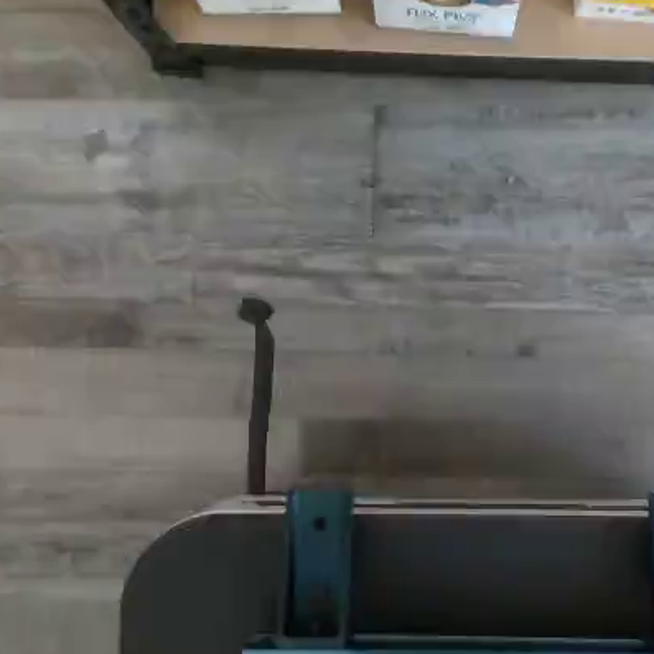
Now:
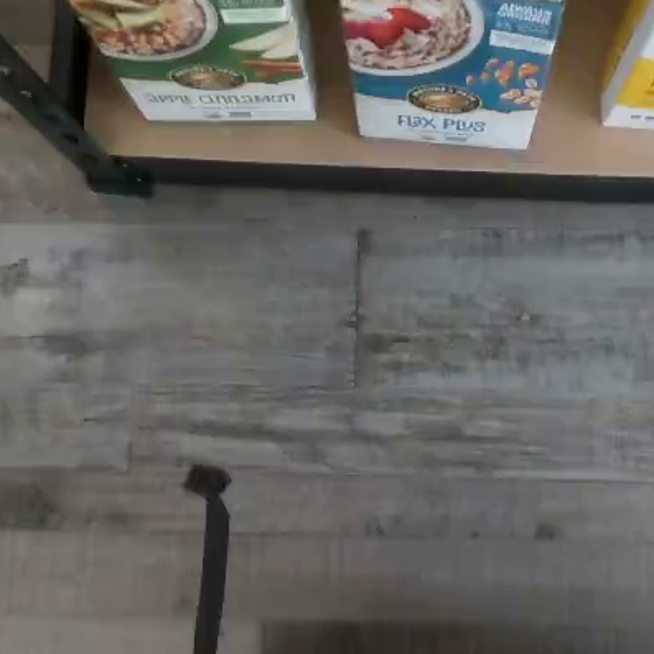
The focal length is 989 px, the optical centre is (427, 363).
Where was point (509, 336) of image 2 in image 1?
[498, 195]
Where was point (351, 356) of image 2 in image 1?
[369, 211]
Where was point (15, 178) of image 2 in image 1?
[93, 63]
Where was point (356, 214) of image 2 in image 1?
[373, 93]
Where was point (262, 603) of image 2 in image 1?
[302, 406]
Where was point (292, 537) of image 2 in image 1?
[324, 355]
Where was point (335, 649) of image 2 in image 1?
[359, 441]
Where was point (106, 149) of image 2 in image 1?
[174, 38]
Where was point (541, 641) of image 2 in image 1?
[520, 435]
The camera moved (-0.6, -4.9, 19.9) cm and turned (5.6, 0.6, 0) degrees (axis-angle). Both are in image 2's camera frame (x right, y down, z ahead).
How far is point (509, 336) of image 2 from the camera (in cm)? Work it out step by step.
Match in image 1: (498, 195)
Lens distortion: small
Without the rotation = (498, 195) rotated by (-5.6, -0.6, 0) degrees = (487, 293)
Parallax in y = 293 − 336 = -43 px
Pixels from centre = 293 − 363 = -70 px
Depth = (focal length × move down − pixels from centre × move ahead) ÷ parallax = (989 × (-4.9) − (-70) × 19.9) ÷ (-43) = (-4846.1 − (-1393)) ÷ (-43) = -3453.1 ÷ (-43) = 80.3 cm
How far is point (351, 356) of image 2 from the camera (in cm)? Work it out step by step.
Match in image 1: (369, 211)
Lens distortion: small
Without the rotation = (369, 211) rotated by (-5.6, -0.6, 0) degrees = (359, 309)
Parallax in y = 309 − 356 = -47 px
Pixels from centre = 309 − 363 = -54 px
Depth = (focal length × move down − pixels from centre × move ahead) ÷ parallax = (989 × (-4.9) − (-54) × 19.9) ÷ (-47) = (-4846.1 − (-1074.6)) ÷ (-47) = -3771.5 ÷ (-47) = 80.2 cm
